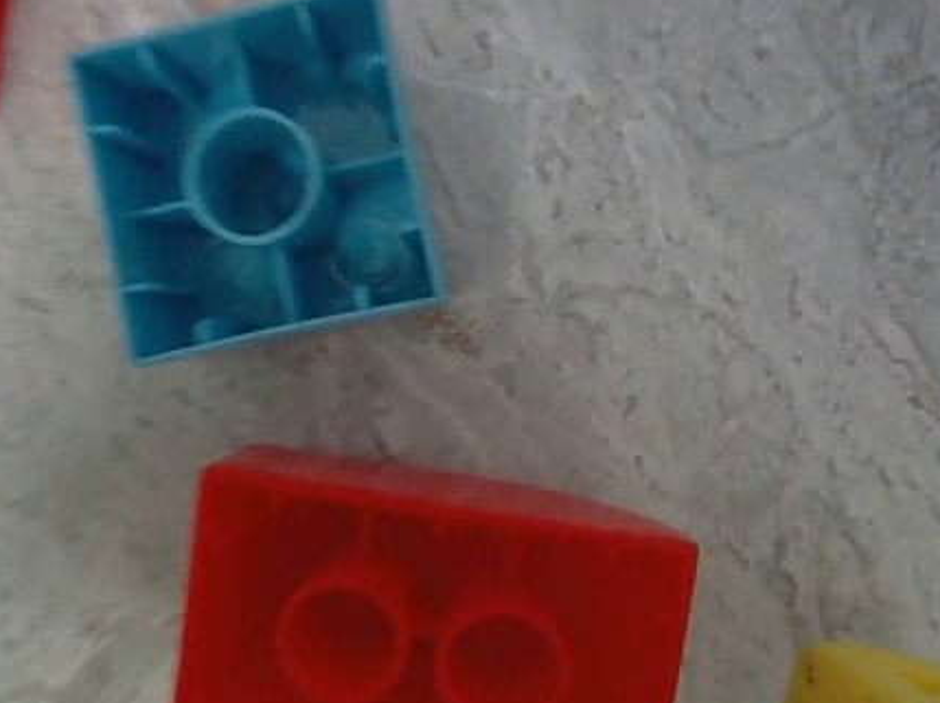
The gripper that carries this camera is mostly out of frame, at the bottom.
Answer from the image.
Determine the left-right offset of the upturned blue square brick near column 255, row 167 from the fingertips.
Left: 1.3 cm
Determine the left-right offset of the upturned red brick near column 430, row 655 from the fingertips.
Right: 0.5 cm
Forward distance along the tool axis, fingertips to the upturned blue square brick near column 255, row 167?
2.3 cm
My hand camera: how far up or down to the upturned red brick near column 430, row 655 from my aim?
Up: 0.9 cm
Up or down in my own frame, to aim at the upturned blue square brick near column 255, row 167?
Up
